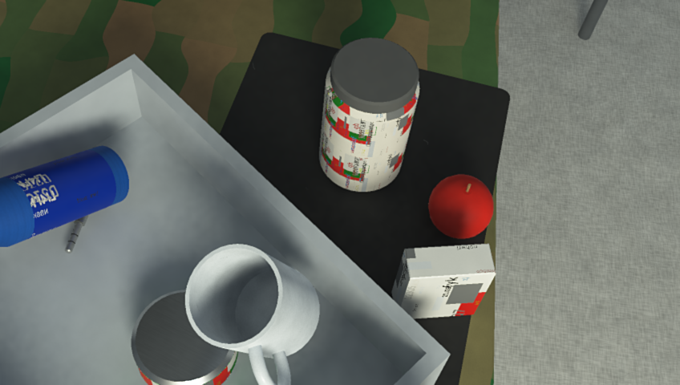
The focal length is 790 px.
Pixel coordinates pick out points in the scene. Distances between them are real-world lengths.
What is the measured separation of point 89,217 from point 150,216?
0.055 metres

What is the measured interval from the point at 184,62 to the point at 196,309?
0.350 m

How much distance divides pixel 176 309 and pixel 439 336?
0.228m

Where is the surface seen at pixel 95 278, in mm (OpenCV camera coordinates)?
(-215, 76, 695)

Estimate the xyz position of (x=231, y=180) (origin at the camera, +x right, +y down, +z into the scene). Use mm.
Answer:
(-97, -11, 704)

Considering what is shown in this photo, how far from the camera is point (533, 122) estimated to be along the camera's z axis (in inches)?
64.24

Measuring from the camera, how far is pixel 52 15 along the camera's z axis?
0.859 m

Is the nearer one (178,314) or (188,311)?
(188,311)

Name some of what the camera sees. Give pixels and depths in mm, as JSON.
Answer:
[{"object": "jar", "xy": [367, 113], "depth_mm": 665}, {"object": "can", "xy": [176, 346], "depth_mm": 631}, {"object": "box", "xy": [443, 280], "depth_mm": 637}, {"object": "mug", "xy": [247, 305], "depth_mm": 645}]

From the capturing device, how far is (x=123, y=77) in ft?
2.399

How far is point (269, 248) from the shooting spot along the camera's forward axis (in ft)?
2.374

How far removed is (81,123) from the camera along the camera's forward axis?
2.397ft

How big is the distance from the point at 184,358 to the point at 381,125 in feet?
0.824

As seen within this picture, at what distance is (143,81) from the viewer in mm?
724

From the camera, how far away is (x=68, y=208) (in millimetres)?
657

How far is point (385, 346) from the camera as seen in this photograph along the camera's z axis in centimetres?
66.1

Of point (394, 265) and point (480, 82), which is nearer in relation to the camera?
point (394, 265)

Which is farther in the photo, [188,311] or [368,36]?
[368,36]
